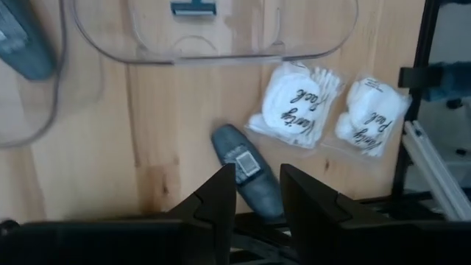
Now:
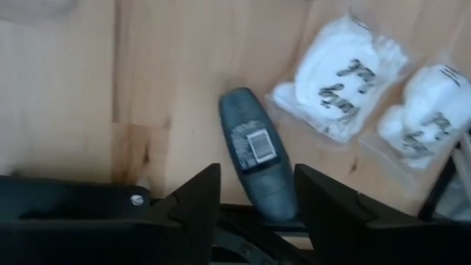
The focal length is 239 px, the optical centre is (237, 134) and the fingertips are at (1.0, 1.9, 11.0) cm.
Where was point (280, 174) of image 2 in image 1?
[266, 180]
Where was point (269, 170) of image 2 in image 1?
[257, 179]
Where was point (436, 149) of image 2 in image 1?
[383, 138]
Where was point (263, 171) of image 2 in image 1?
[253, 181]
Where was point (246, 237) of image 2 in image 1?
[251, 236]
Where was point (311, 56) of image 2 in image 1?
[269, 93]
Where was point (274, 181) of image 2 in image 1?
[263, 186]
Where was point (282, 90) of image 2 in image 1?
[255, 120]
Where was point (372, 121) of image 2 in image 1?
[329, 128]
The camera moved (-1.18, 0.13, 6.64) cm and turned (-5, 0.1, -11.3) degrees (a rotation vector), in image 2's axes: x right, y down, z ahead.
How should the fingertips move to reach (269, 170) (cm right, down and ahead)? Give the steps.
Match in image 1: (257, 179)
Lens distortion: small
Corrected for the turn = (257, 179) rotated by (5, -0.1, 11.3) degrees = (249, 161)
Shift in x = 249 - 269 = -20 px
Pixels from centre = 249 - 237 = 12 px
Depth = (focal length × move right - pixels from centre × move ahead) / shift = (239 × (-1.18) - 12 × 6.64) / (-20) = (-282.02 - 79.68) / (-20) = -361.7 / (-20) = 18.1 cm
Right of the camera = (x - centre x) × depth / focal length = (269 - 237) × 18.1 / 239 = 2.4 cm
Down from the camera = (y - centre y) × depth / focal length = (170 - 134) × 18.1 / 239 = 2.7 cm
From the fingertips = (right, down, depth) - fingertips = (2.4, 2.7, 18.1) - (1.0, 1.9, 11.0) = (1.4, 0.8, 7.1) cm
Would closing now pinch that exact spot? no
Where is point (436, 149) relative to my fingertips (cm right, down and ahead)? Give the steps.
Match in image 1: (383, 138)
Lens distortion: small
Corrected for the turn = (383, 138) rotated by (5, -0.1, 11.3) degrees = (380, 146)
Shift in x = 380 - 436 = -56 px
Pixels from centre = 380 - 237 = 143 px
Depth = (focal length × move right - pixels from centre × move ahead) / shift = (239 × (-1.18) - 143 × 6.64) / (-56) = (-282.02 - 949.52) / (-56) = -1231.54 / (-56) = 22.0 cm
Right of the camera ≈ 18.6 cm
Down from the camera ≈ 1.3 cm
From the fingertips = (right, down, depth) - fingertips = (18.6, 1.3, 22.0) - (1.0, 1.9, 11.0) = (17.6, -0.6, 11.0) cm
Would closing now pinch that exact spot? no
